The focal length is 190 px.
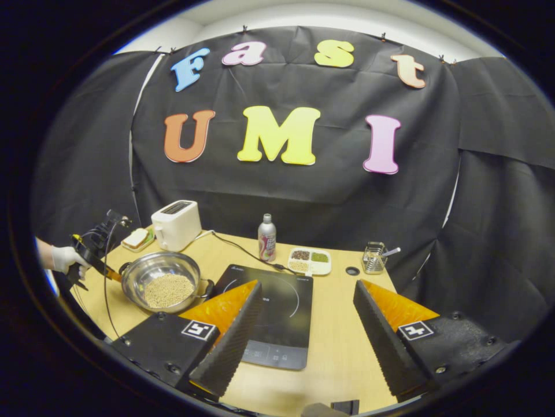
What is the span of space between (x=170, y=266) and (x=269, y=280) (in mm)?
344

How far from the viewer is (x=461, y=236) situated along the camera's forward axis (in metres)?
0.53

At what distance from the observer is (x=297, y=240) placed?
88.0 centimetres

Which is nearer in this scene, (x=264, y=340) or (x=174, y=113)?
(x=264, y=340)

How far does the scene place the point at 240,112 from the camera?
2.438 ft

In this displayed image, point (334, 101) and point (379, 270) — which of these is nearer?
point (379, 270)

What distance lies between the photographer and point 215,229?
3.122 feet

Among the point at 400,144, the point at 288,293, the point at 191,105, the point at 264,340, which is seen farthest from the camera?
the point at 191,105

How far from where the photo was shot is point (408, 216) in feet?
2.36

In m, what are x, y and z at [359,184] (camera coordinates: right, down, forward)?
(0.347, -0.118, 0.732)

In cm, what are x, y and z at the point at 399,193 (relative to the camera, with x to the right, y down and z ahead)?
(53.9, -8.2, 69.8)

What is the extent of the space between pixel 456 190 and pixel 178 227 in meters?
1.27

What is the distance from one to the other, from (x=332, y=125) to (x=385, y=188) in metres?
0.39

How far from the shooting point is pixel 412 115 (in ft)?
1.88

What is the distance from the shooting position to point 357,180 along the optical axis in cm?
72.9

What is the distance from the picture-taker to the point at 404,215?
0.72m

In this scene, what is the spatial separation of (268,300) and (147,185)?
1.04 meters

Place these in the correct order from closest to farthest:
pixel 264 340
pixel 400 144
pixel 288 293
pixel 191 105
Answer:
pixel 264 340 → pixel 288 293 → pixel 400 144 → pixel 191 105

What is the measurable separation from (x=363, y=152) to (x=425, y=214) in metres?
0.47

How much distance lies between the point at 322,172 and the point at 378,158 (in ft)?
0.83

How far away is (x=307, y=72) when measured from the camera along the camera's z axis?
636 mm

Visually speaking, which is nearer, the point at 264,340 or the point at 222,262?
the point at 264,340

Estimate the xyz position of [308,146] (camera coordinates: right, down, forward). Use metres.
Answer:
(0.121, -0.290, 0.726)
